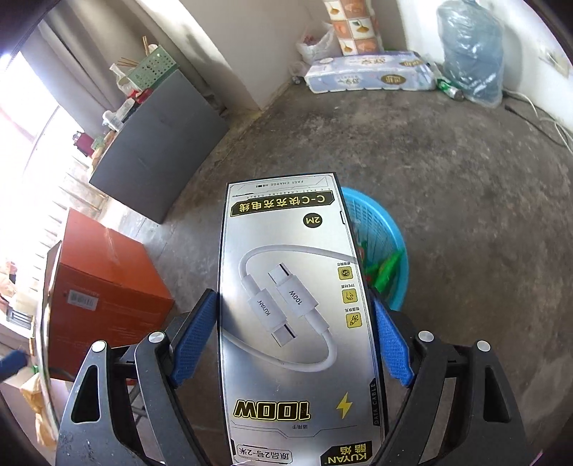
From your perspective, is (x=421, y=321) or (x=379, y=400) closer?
(x=379, y=400)

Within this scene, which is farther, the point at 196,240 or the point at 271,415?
the point at 196,240

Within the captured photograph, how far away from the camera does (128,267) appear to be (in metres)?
0.60

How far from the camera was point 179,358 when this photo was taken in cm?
6.4

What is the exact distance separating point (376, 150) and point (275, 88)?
618mm

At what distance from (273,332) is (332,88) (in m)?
0.91

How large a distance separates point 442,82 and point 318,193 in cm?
83.8

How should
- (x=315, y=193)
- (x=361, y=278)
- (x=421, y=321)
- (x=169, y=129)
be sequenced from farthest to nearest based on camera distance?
(x=169, y=129)
(x=421, y=321)
(x=315, y=193)
(x=361, y=278)

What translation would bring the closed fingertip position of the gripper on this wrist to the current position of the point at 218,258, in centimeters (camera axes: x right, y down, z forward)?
(-22.6, 3.2, 51.6)

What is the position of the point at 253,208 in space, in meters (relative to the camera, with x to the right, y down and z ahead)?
(-0.024, -0.017, 0.135)

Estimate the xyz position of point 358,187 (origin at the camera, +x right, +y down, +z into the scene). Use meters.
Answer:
(0.173, -0.126, 0.549)

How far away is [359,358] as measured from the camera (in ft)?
0.28

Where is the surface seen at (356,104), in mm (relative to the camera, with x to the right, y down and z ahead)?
(234, -477, 674)

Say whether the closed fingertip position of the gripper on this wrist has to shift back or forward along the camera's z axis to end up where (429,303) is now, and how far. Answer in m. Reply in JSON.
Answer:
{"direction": "forward", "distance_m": 0.252}

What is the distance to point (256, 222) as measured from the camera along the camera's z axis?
13.0cm

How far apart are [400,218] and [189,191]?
2.602ft

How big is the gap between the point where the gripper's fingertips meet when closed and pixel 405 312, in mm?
377

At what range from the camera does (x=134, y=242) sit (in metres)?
0.82

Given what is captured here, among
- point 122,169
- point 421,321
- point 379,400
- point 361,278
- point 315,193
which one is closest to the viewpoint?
point 379,400

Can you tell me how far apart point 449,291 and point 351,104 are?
2.233ft

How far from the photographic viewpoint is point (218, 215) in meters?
0.71

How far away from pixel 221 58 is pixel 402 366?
990mm

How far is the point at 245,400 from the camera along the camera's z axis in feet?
0.26

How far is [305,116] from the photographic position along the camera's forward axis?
744 millimetres

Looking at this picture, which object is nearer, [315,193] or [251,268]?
[251,268]

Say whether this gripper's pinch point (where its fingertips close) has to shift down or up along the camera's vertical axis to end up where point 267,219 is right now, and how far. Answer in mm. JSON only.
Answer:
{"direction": "up", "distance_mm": 46}

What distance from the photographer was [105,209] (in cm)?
140.5
